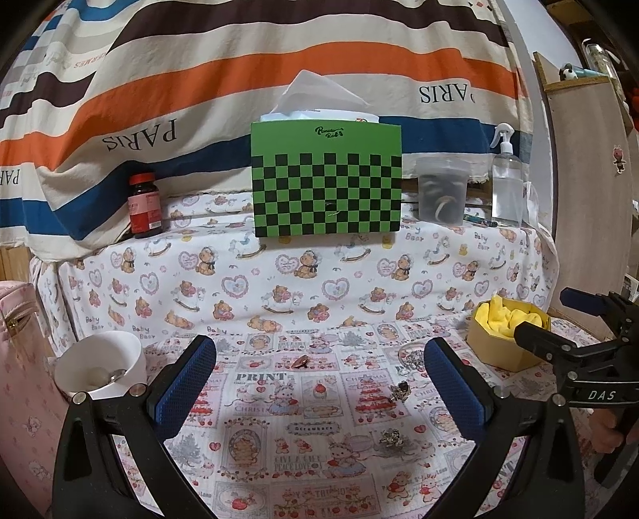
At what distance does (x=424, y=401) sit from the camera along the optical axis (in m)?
0.20

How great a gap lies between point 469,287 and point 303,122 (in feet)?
1.15

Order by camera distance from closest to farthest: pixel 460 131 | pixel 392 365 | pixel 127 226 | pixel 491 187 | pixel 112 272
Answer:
pixel 392 365 < pixel 112 272 < pixel 127 226 < pixel 460 131 < pixel 491 187

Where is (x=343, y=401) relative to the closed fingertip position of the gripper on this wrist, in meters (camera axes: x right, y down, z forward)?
(0.025, 0.094, 0.077)

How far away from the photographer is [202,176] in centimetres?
37.4

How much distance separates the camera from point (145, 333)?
0.996 feet

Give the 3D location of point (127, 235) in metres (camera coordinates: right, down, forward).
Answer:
(-0.310, -0.050, 0.310)

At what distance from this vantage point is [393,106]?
325 mm

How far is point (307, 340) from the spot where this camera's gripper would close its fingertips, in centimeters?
19.0

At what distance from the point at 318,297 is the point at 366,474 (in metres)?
0.23

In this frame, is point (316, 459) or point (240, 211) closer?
point (316, 459)

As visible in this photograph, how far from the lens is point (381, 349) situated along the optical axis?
28.8 cm

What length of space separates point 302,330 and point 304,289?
0.201 ft

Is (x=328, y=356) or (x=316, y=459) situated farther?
(x=328, y=356)

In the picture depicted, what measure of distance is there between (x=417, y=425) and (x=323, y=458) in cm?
8.7

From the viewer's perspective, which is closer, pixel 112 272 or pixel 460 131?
pixel 112 272

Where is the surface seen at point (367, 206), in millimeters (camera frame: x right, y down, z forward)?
(57, -69, 274)

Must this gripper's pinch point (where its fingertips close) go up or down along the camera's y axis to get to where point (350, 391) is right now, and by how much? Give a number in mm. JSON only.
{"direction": "down", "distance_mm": 89}

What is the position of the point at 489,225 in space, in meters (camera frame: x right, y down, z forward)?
(0.298, -0.071, 0.348)

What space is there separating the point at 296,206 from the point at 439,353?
0.709 feet

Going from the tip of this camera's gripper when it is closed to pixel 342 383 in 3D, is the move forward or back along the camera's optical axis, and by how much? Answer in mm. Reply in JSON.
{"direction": "forward", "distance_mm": 100}

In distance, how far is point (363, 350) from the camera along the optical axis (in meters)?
0.29

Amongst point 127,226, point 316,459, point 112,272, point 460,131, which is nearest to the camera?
point 316,459

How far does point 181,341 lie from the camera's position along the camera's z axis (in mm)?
303

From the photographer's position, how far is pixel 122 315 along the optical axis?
11.48 inches

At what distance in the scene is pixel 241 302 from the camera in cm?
31.4

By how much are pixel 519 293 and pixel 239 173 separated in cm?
58.1
